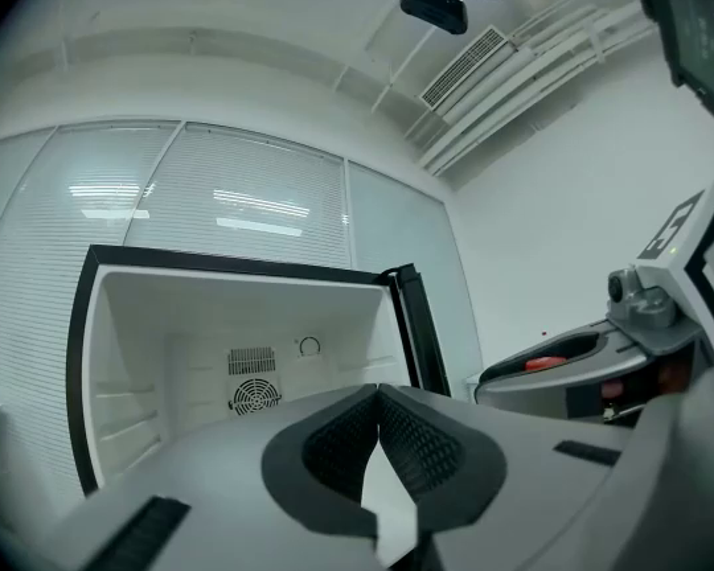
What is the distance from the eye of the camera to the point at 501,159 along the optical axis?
145.9 cm

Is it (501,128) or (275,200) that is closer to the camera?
(275,200)

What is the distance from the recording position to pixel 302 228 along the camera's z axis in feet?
3.235

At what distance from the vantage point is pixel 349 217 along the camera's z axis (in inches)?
45.25

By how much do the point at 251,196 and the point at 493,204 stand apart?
6.420 ft

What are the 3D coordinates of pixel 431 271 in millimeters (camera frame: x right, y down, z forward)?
(537, -100, 1373)

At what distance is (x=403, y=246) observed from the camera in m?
1.309

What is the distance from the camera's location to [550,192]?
109.1 centimetres

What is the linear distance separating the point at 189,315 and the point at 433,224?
1.698 m

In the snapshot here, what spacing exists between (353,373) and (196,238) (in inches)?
33.33

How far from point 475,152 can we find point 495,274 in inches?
54.62

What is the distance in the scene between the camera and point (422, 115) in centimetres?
160.7

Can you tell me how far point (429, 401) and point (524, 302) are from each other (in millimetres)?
1766

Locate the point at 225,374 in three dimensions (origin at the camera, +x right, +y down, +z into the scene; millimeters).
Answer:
(-241, 161, 315)

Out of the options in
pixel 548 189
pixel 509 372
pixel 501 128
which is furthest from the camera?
pixel 501 128

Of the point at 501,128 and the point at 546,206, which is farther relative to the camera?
the point at 501,128

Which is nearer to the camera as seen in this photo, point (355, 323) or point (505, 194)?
point (355, 323)

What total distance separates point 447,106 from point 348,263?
1.650 meters

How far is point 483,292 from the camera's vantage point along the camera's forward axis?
158.6 cm

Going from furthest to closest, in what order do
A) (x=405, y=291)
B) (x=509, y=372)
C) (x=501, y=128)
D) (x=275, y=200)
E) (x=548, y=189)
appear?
(x=501, y=128) → (x=548, y=189) → (x=275, y=200) → (x=405, y=291) → (x=509, y=372)

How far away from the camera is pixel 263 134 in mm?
1026

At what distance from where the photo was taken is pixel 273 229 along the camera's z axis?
0.908m

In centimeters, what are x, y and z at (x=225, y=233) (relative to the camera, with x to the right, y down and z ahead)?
(-58.2, -22.7, 79.1)
